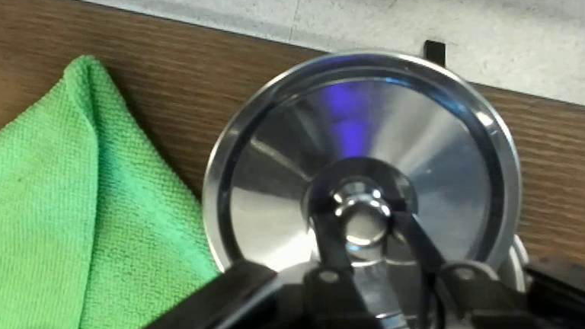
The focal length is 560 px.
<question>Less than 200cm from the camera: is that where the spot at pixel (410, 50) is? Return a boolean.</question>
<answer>true</answer>
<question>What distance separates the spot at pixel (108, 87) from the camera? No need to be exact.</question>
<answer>approximately 24cm</answer>
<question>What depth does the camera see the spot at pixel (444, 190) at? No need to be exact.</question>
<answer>approximately 18cm</answer>
